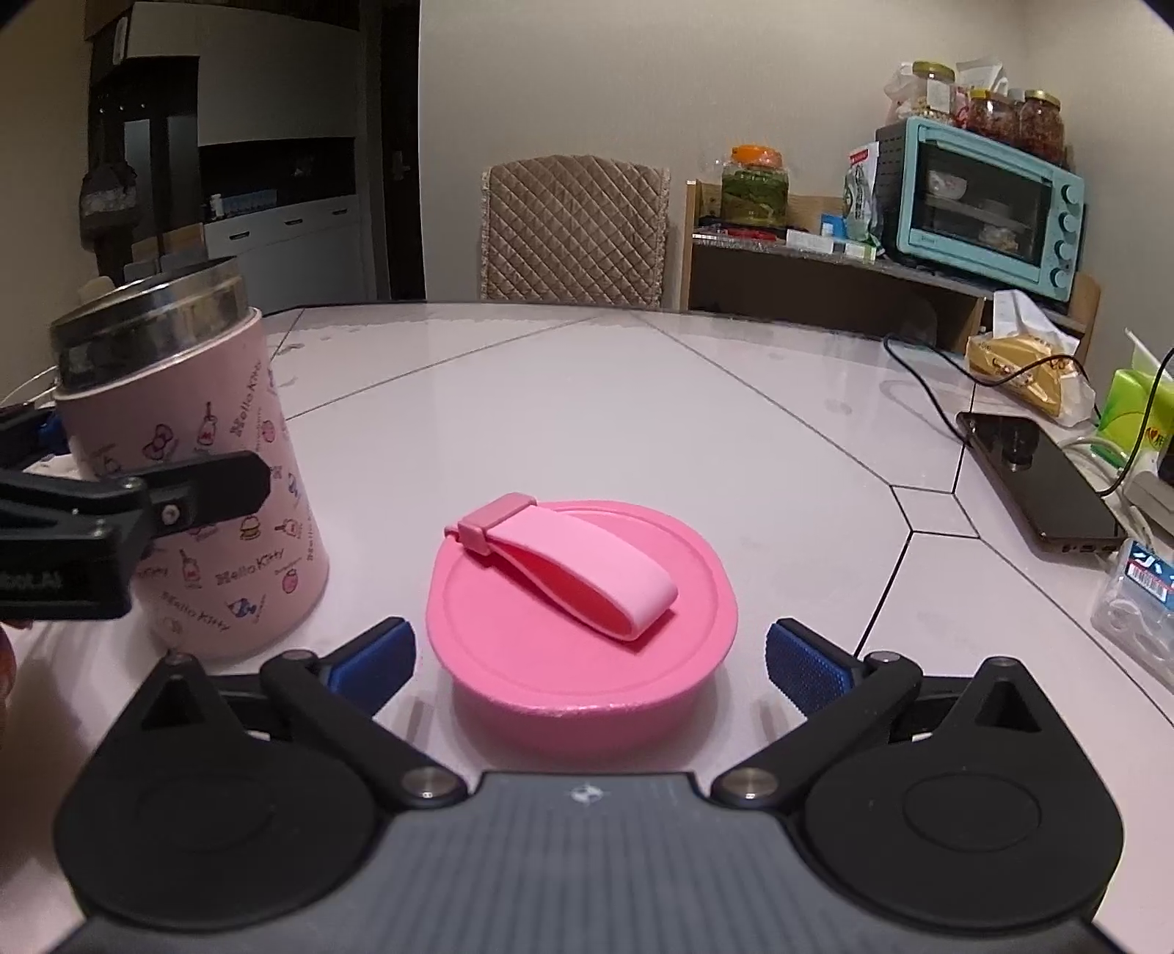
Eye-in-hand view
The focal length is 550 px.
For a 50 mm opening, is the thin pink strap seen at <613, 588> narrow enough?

Yes.

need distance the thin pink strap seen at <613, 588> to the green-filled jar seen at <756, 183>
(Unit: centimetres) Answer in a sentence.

distance from the thin pink strap seen at <613, 588> to the green-filled jar seen at <756, 183> is roughly 111.3 cm

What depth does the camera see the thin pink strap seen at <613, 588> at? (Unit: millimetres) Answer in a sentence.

The range from the camera to the thin pink strap seen at <613, 588> is 140 mm.

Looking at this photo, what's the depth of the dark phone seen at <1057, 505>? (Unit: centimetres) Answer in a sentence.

The dark phone seen at <1057, 505> has a depth from the camera of 22.9 cm.

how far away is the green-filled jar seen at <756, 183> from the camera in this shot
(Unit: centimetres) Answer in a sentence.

The green-filled jar seen at <756, 183> is at a depth of 96.4 cm.

